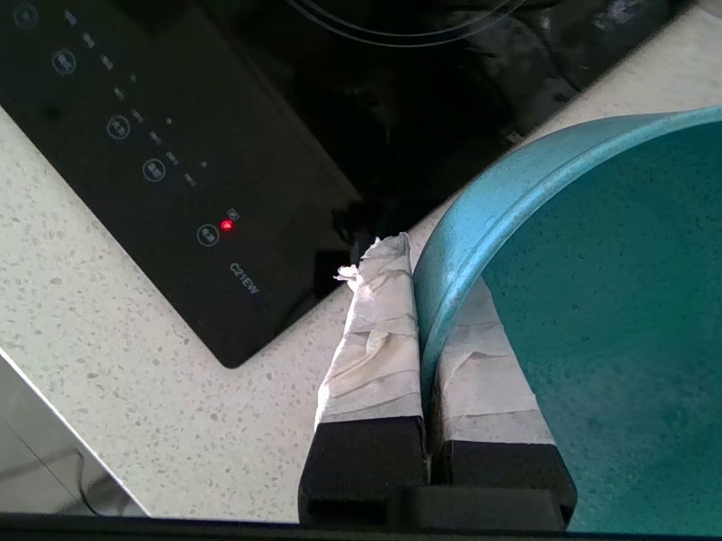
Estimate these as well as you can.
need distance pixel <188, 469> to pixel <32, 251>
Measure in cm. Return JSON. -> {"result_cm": 16.1}
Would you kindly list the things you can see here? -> I can see a black induction cooktop, a teal container, a gripper with taped fingers, a speckled countertop, and a dark cable near the floor.
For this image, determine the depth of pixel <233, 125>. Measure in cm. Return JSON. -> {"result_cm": 28.0}
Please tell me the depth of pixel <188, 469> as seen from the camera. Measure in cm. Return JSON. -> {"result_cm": 30.0}
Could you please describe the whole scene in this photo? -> A gripper with its two fingers wrapped in pale tape is holding the rim of a teal, bowl-like container over a speckled, light-coloured countertop. A shiny black induction cooktop with a lit red indicator lies beside it. A bit of grey floor with a dark cable shows in the lower left corner.
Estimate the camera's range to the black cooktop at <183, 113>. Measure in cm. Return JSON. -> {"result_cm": 27.9}
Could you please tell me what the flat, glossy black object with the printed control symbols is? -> An induction cooktop
